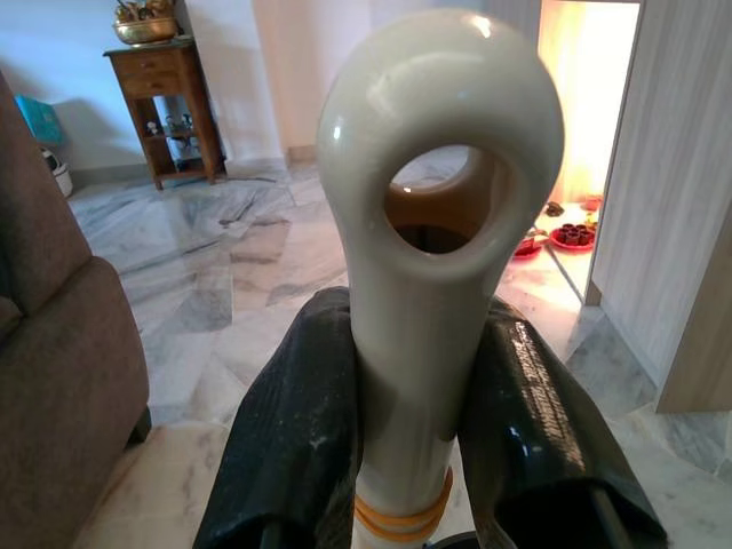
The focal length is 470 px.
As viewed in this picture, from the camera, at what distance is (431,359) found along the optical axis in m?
0.068

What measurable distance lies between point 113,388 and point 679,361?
3.537 ft

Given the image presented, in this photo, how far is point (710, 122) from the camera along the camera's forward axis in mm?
769

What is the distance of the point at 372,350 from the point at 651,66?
1.113 metres

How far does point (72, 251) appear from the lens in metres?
0.838

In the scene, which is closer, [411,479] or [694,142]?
[411,479]

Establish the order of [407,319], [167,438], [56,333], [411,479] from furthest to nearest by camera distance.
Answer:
[167,438], [56,333], [411,479], [407,319]

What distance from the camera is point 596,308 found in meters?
1.279

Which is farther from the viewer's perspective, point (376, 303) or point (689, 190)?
point (689, 190)

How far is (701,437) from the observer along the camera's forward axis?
2.995ft

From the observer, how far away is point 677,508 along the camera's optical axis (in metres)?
0.811

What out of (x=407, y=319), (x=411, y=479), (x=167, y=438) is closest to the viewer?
(x=407, y=319)

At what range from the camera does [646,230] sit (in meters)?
0.974

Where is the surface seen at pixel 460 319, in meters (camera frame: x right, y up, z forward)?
(0.013, -0.006, 0.065)

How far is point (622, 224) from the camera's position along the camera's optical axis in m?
1.080

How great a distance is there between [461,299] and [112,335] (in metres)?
0.956

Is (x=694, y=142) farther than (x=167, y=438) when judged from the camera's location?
No

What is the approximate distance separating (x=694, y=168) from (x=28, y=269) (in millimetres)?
1152

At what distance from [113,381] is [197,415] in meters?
0.277

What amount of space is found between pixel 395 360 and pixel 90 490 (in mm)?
976

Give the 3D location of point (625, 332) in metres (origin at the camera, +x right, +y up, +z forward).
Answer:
(0.614, -0.142, 1.113)

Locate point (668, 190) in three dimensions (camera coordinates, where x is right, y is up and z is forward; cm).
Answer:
(57.6, 15.8, 89.3)

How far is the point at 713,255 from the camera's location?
775mm
